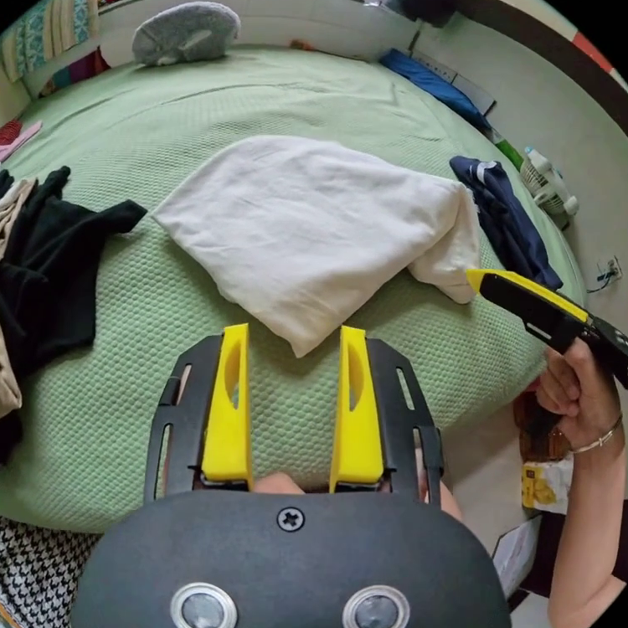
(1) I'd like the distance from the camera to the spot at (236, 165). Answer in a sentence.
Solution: That's 22.4 centimeters.
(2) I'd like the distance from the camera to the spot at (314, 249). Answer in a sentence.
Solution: That's 20.8 centimeters.
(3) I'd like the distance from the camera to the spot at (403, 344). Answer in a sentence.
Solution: That's 24.1 centimeters.
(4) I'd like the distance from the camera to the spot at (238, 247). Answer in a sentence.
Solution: That's 20.0 centimeters.
